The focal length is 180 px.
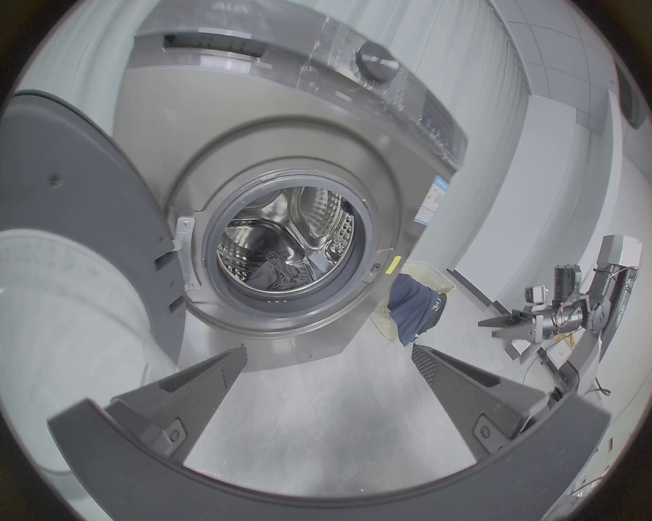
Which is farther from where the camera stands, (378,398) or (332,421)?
(378,398)

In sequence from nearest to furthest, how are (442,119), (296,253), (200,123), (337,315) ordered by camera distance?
(200,123)
(442,119)
(337,315)
(296,253)

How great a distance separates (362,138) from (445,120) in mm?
189

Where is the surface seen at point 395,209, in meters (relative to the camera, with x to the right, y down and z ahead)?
(0.135, -0.098, 0.317)

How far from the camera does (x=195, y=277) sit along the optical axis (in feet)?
0.819

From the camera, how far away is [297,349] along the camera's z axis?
1.651ft

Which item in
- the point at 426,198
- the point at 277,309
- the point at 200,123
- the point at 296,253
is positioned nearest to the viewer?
the point at 200,123

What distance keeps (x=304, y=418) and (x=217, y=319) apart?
0.412 m

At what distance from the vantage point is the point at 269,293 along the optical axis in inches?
16.70

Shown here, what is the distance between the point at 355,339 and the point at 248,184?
0.739 m

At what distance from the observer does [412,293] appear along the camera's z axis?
63.8cm

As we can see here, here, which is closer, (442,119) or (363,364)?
(442,119)

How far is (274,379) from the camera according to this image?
504mm

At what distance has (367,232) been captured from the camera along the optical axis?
323 mm

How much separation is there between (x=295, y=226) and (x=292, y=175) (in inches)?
14.46

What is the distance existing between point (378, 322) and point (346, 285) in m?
0.517

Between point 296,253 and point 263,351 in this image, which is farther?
point 296,253

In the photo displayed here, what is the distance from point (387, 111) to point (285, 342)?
54.2cm

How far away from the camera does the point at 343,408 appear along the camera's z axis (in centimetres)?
48.2

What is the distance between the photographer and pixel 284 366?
0.549 meters

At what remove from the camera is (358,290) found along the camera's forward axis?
0.436 m

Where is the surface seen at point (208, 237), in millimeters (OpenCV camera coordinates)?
(-167, -32, 224)

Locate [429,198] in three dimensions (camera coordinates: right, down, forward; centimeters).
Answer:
(22.0, -13.1, 32.7)
